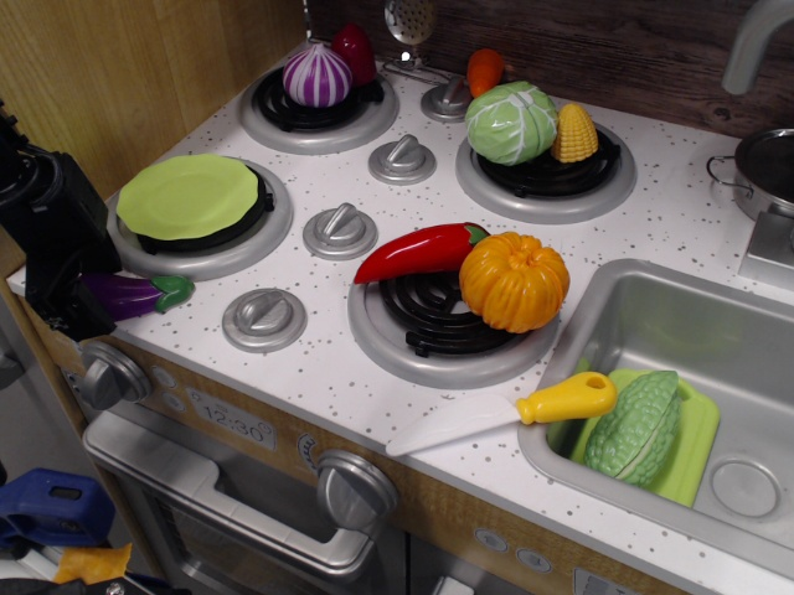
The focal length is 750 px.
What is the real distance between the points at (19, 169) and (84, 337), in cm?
11.7
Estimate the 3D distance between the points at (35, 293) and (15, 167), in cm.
6.8
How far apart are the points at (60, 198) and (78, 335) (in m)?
0.099
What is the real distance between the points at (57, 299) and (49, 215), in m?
0.049
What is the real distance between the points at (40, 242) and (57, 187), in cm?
4.4
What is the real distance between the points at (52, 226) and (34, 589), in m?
0.225
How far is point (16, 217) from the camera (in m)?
0.415
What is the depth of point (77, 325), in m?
0.463
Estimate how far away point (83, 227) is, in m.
0.428
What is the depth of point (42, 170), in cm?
41.2
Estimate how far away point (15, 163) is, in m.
0.400
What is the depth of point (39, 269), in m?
0.427
